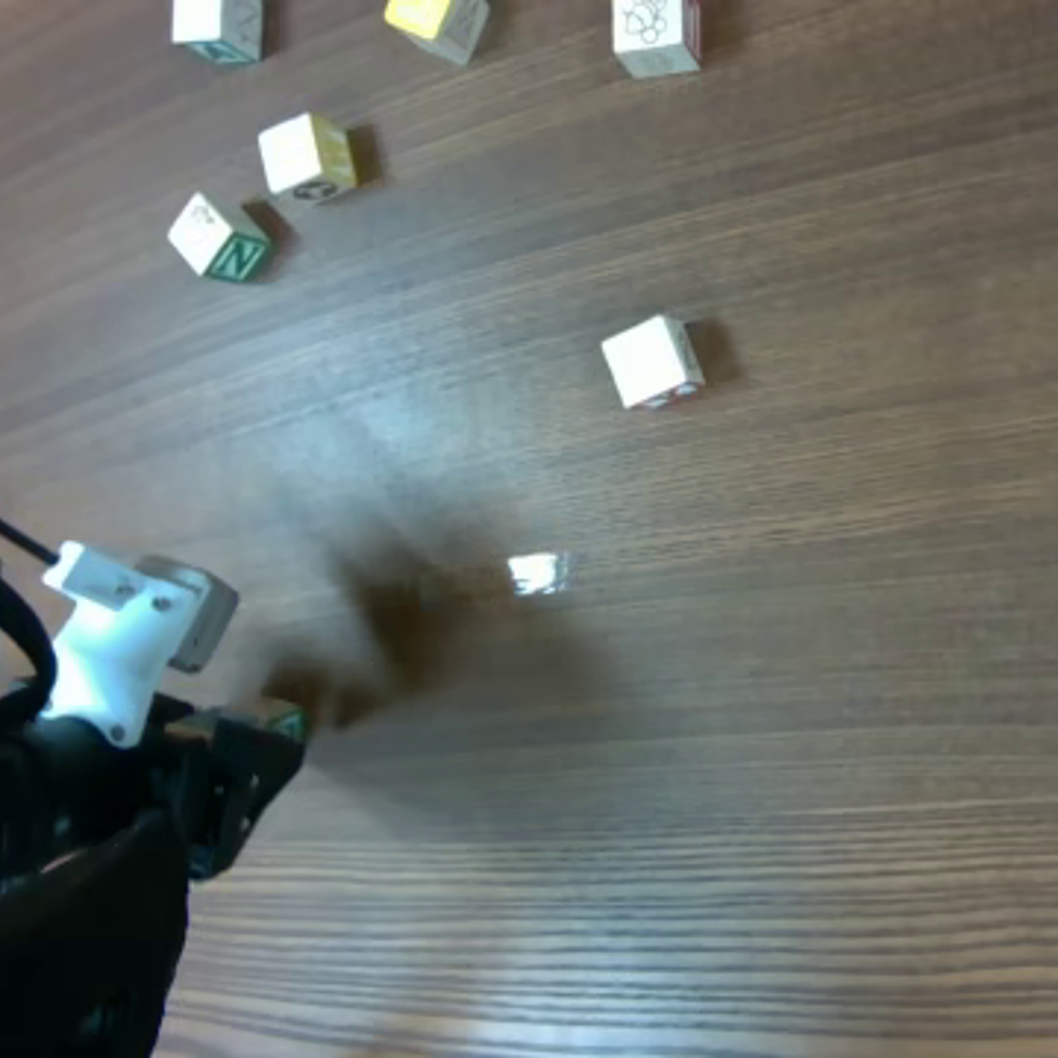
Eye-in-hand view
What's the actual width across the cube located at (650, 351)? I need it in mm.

Around 34 millimetres, I'd say.

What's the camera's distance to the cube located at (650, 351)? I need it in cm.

40.3 centimetres or so.

